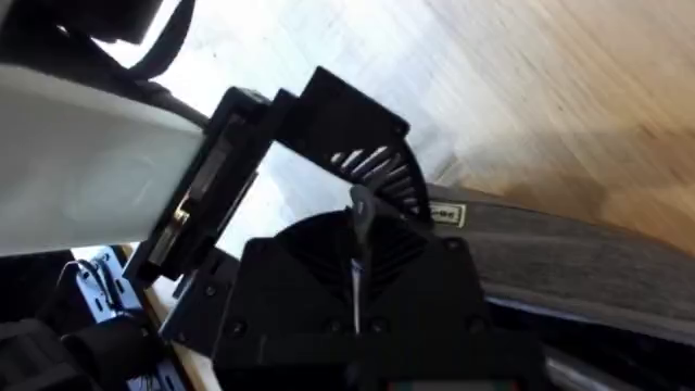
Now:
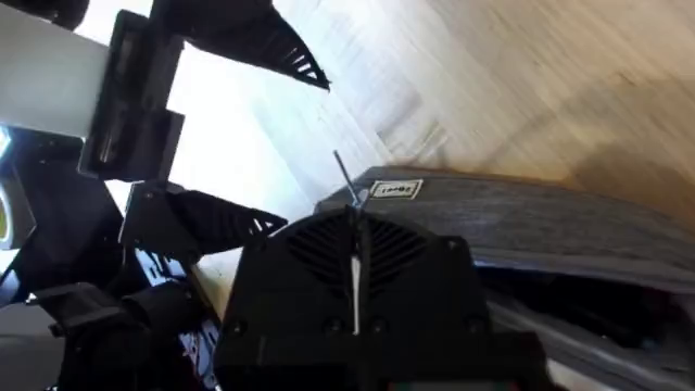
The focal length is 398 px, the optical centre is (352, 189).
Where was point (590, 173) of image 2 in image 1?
[610, 219]
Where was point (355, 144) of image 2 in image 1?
hidden
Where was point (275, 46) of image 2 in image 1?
moved
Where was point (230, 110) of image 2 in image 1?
hidden
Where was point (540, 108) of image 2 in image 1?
[562, 152]
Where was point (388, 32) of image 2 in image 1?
[406, 62]
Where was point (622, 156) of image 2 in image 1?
[642, 205]
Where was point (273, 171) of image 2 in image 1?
[262, 196]
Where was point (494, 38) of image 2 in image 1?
[519, 80]
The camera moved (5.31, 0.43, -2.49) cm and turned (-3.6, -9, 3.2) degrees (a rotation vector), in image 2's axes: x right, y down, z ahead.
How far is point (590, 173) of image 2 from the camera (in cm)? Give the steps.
Same point in image 1: (610, 219)
Lens distortion: small
Corrected for the turn = (610, 219) rotated by (3.6, 9, -3.2) degrees = (710, 178)
Shift in x = 710 - 590 = 120 px
Pixels from centre = 710 - 352 = 358 px
Depth = (focal length * move right - pixels from centre * move ahead) / shift = (398 * 5.31 - 358 * (-2.49)) / 120 = (2113.38 - (-891.42)) / 120 = 3004.8 / 120 = 25.0 cm
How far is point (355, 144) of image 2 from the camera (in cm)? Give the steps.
Same point in image 1: hidden, so can't triangulate
Depth by eye ~ 33.4 cm
